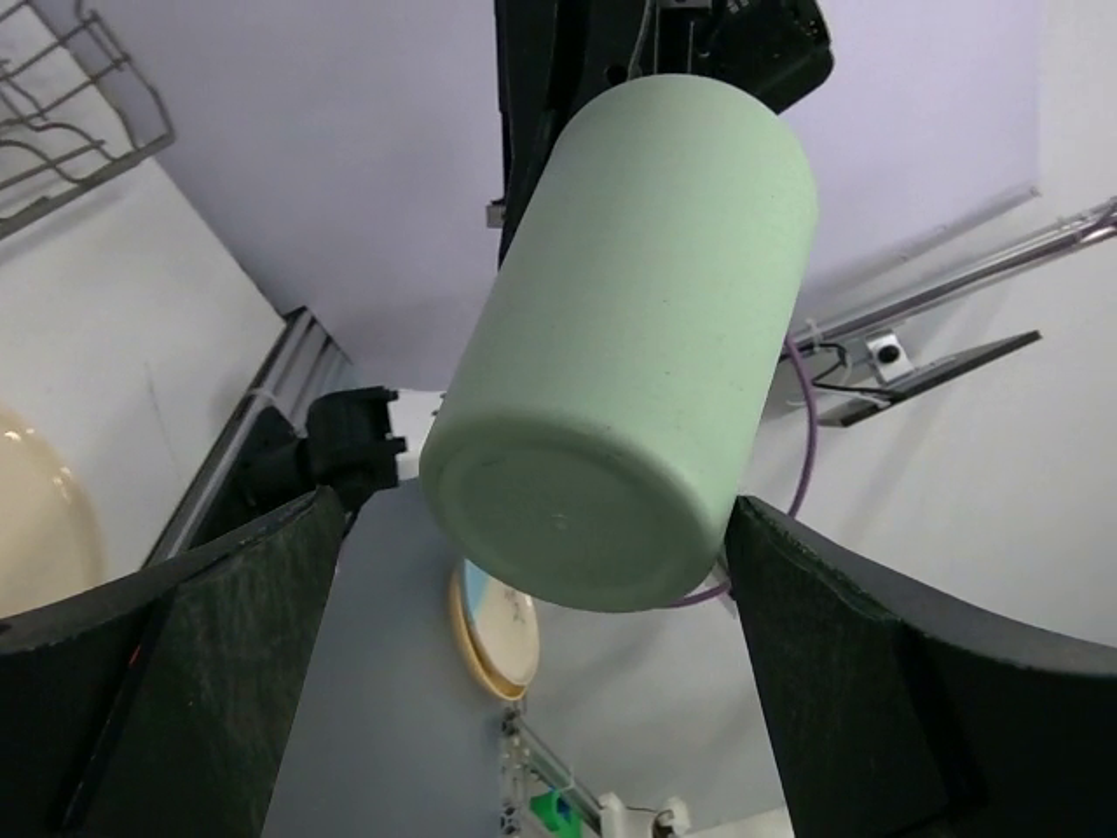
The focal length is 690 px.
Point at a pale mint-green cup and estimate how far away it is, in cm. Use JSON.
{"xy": [587, 449], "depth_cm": 11.8}
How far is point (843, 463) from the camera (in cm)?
105.3
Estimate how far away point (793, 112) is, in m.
0.736
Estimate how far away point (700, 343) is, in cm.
13.1
